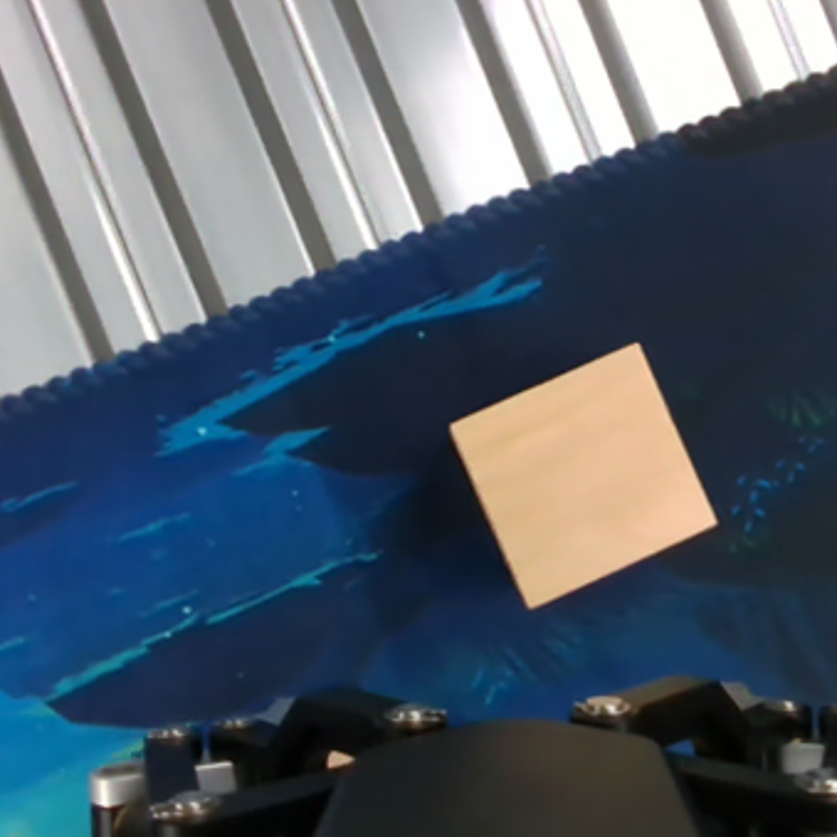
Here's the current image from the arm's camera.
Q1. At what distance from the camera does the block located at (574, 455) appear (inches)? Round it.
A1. 13 inches

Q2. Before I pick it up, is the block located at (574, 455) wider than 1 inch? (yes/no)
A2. yes

